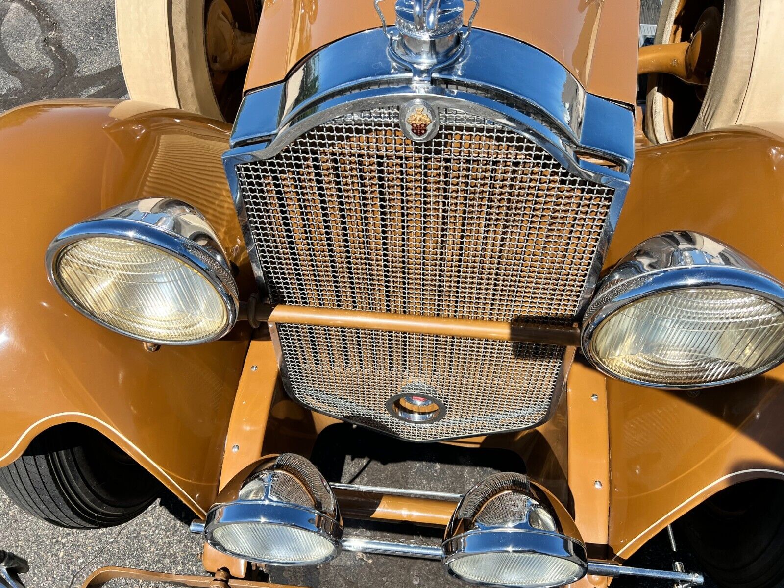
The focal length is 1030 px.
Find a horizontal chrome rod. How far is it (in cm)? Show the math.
Pixel: (437, 554)
Edge pixels: (190, 527), (700, 578)
Size in pixels = √((700 − 190)² + (578 − 527)²) = 513 px
Actual size ≈ 82.5 cm
Distance = focal length × actual size ÷ size in pixels = 1030 × 82.5 ÷ 513 = 165.6 cm
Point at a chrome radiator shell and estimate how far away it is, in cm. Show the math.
Pixel: (423, 241)
Edge pixels: (234, 138), (573, 323)
Size in pixels = √((573 − 234)² + (323 − 138)²) = 386 px
Actual size ≈ 61.3 cm
Distance = focal length × actual size ÷ size in pixels = 1030 × 61.3 ÷ 386 = 163.6 cm
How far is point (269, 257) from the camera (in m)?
1.74
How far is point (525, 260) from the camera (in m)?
1.66
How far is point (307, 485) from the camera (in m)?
1.66
